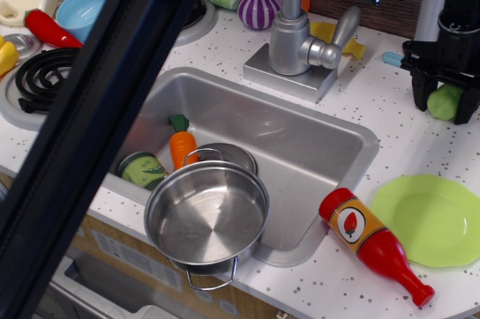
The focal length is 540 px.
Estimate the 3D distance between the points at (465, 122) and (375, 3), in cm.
34.0
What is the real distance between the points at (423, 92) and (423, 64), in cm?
2.9
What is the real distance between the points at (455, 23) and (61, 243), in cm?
37.7
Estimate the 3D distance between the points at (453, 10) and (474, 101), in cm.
9.1
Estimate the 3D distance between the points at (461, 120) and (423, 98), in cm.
4.3
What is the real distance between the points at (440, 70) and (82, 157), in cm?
40.5
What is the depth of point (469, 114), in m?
0.510
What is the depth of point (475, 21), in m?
0.446
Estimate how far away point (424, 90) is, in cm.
53.0
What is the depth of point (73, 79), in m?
0.185
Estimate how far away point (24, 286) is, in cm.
19.2
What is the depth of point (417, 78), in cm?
51.8
